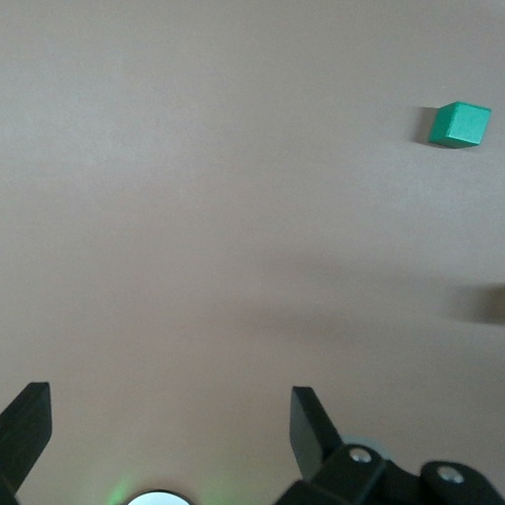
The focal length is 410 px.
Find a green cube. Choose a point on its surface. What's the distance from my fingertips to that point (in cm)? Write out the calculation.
Where the fingertips would meet: at (171, 411), depth ~ 16.4 cm
Green cube: at (461, 121), depth ~ 55.4 cm
Forward = object depth - fingertip depth = 55.4 - 16.4 = 39.0 cm
Right of the fingertips ~ 37.3 cm
Down from the fingertips ~ -24.8 cm
Distance = sqrt(forward**2 + right**2 + down**2) = sqrt(39.0**2 + 37.3**2 + (-24.8)**2) = 59.4 cm
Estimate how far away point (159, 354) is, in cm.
67.8
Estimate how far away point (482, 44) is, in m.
0.582
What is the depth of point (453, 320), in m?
0.650
